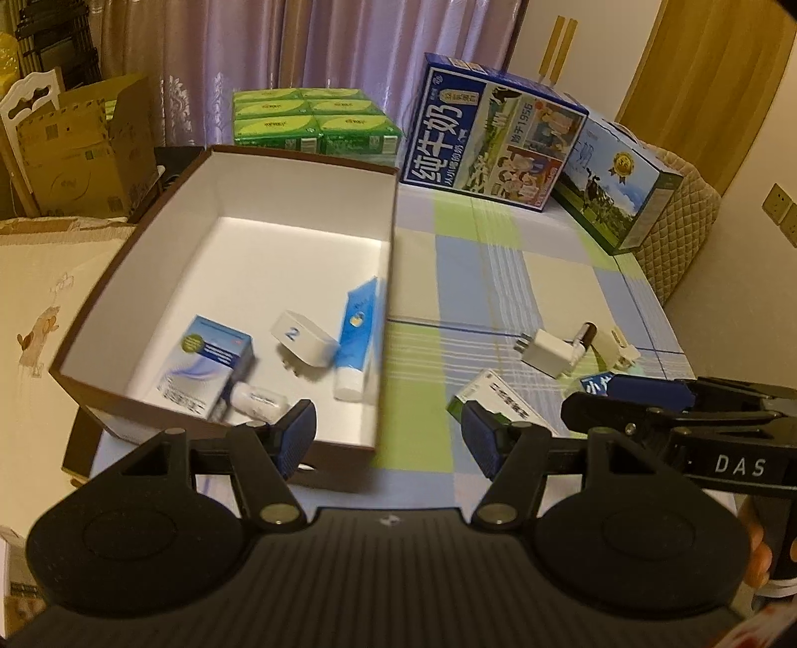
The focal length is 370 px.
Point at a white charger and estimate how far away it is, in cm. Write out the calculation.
Pixel: (294, 331)
Opposite edges: (278, 318), (331, 360)
Apparent size = √((331 - 278)² + (360 - 318)²) = 68 px
Physical size ≈ 6.4 cm
Distance from the camera = focal length · physical size / apparent size = 370 · 6.4 / 68 = 34.8 cm
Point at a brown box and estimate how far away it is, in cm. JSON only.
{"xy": [87, 165], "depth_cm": 73.3}
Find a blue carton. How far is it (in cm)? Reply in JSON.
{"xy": [491, 133], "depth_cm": 53.7}
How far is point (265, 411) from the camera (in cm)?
29.9
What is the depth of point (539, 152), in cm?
55.5
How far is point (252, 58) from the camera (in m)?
1.18
